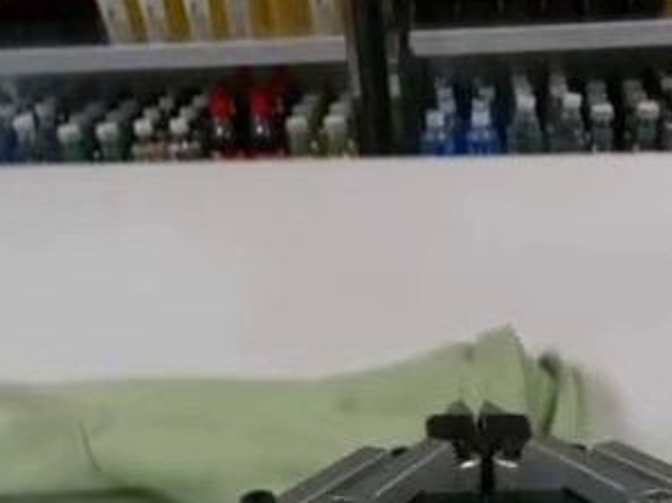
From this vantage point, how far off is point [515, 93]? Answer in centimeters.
132.2 cm.
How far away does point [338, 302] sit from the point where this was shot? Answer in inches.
17.5 in.
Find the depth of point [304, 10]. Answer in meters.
1.302 m.
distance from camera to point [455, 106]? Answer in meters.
1.394 m.
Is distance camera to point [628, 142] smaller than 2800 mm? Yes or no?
Yes.
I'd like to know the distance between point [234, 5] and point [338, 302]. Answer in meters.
0.992 m.
